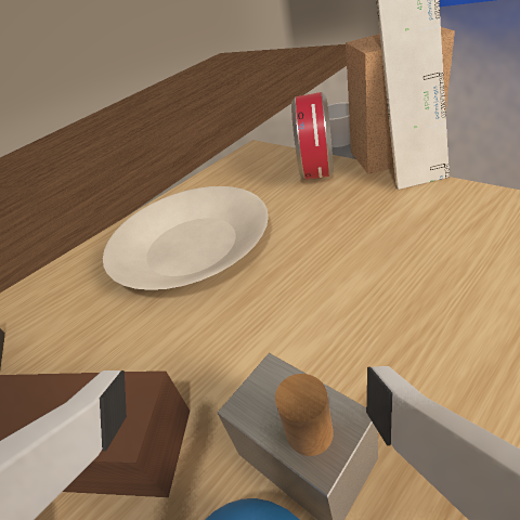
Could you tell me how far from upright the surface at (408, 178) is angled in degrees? 19
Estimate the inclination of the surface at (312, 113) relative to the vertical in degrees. 54
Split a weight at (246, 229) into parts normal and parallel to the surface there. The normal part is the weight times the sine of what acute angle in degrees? 61
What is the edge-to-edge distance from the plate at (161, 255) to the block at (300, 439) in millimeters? 107
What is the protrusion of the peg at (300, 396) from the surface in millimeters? 28
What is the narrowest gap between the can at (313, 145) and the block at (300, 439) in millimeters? 233
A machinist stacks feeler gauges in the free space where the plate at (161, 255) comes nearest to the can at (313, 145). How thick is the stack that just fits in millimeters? 54
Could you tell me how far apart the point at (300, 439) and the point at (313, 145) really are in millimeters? 286
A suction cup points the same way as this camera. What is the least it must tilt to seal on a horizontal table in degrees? 51
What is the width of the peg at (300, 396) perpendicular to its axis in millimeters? 20
